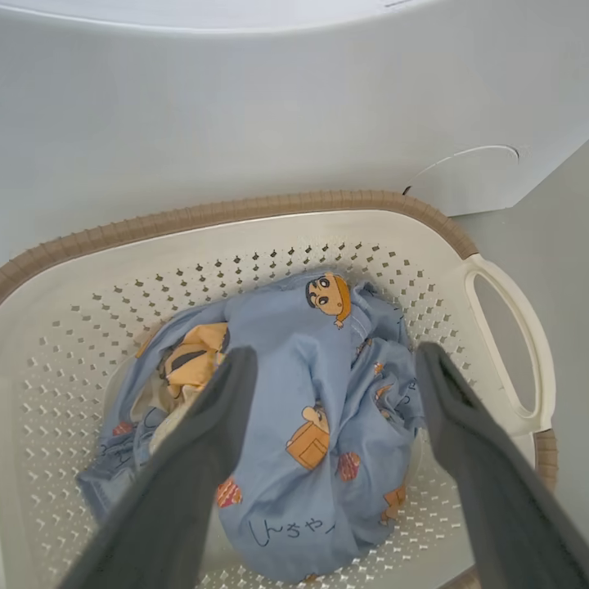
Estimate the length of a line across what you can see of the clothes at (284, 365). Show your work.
Physical size ≈ 16.8 cm
Endpoints: (225, 532), (317, 272)
Size in pixels = √((317 − 225)² + (532 − 272)²) = 276 px
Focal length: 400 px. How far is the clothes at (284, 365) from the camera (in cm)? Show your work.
Depth = focal length × physical size / size in pixels = 400 × 16.8 / 276 = 24.3 cm
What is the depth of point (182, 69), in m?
0.159
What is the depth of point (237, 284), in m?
0.281
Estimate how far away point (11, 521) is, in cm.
17.5
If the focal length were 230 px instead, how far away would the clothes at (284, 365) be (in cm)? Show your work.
Depth = focal length × physical size / size in pixels = 230 × 16.8 / 276 = 14.0 cm
